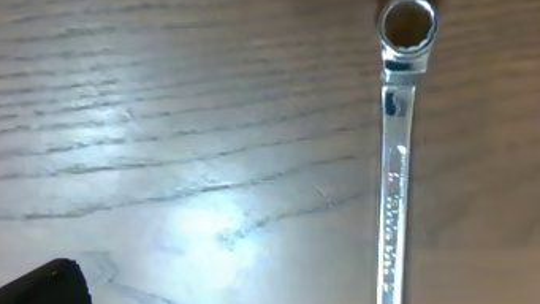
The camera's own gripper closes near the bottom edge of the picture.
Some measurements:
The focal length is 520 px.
Prompt: The silver wrench at (395, 193): still ahead of the fingertips after they advance 10cm in the direction they face?
Response: Nope

Prompt: Identify whether the silver wrench at (395, 193) is left or right of the gripper in the image.
Response: Right

